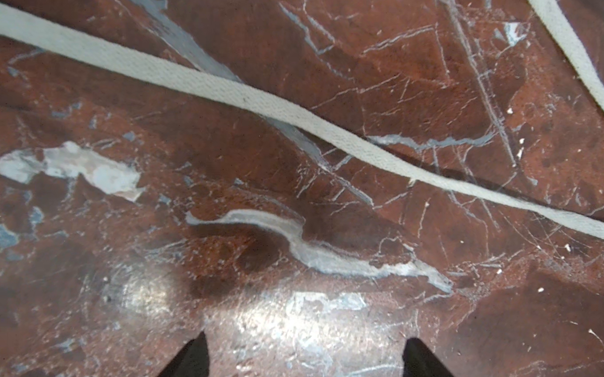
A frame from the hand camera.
Operator: What's the depth of point x=99, y=257 in this frame?
A. 11 centimeters
B. 6 centimeters
Robot: A
Operator: What's the depth of point x=504, y=205 in this frame?
A. 15 centimeters
B. 9 centimeters
C. 23 centimeters
D. 37 centimeters
Robot: A
Operator: What's the depth of point x=464, y=42 in this frame?
A. 9 centimeters
B. 13 centimeters
C. 6 centimeters
D. 19 centimeters
Robot: B
Operator: What's the depth of point x=467, y=152 in this frame?
A. 14 centimeters
B. 21 centimeters
Robot: A
Operator: What's the depth of point x=130, y=22 in this frame?
A. 16 centimeters
B. 10 centimeters
Robot: B
